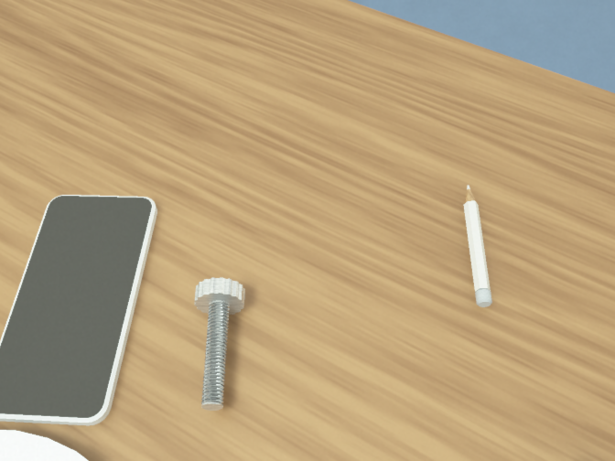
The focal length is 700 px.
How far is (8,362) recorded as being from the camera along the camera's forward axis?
40.0 centimetres

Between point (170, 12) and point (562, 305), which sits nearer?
point (562, 305)

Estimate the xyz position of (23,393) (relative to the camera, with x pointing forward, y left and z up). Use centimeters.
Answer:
(38.9, 15.7, -9.0)

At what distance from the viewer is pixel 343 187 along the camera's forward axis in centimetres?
46.3

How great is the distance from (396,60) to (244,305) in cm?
22.8

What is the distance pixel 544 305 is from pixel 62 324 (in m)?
0.282

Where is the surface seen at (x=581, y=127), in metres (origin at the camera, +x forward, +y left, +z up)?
(0.478, -0.189, 0.071)

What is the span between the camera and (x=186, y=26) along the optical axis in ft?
1.845

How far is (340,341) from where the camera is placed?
0.402 metres

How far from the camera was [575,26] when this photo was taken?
1681mm

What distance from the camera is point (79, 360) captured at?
0.398 metres

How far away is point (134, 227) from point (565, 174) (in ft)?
0.925

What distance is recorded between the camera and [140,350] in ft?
1.337

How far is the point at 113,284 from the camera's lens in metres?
0.424

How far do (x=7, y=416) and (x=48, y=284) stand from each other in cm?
8.2

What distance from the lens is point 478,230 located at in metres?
0.428

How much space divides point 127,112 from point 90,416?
0.231 metres

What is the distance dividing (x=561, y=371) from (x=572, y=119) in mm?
190

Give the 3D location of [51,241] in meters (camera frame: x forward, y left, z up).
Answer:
(0.444, 0.162, -0.007)
